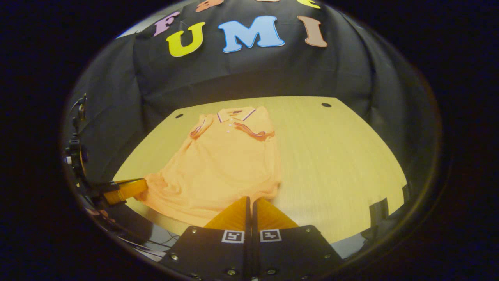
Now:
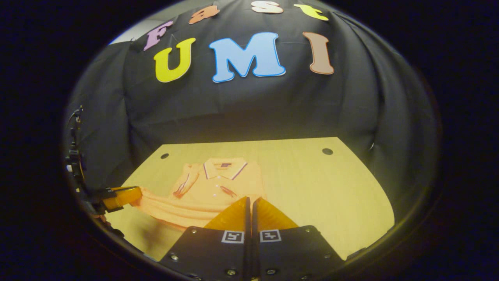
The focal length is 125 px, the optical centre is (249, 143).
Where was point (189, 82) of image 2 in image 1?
[202, 54]
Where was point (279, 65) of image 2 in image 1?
[279, 38]
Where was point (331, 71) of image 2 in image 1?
[325, 44]
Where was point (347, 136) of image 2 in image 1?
[344, 97]
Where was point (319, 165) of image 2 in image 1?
[318, 112]
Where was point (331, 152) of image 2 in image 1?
[330, 105]
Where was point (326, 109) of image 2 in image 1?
[322, 73]
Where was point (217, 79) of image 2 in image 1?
[227, 50]
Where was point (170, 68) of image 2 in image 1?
[183, 45]
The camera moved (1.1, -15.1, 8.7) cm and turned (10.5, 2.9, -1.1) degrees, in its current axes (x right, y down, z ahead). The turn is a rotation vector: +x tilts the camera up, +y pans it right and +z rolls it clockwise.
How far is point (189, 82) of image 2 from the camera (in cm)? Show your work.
Match in image 1: (202, 54)
Lens distortion: too large to triangulate
Depth ≈ 52.3 cm
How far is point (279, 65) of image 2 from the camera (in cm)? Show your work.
Match in image 1: (279, 38)
Lens distortion: too large to triangulate
Depth ≈ 46.5 cm
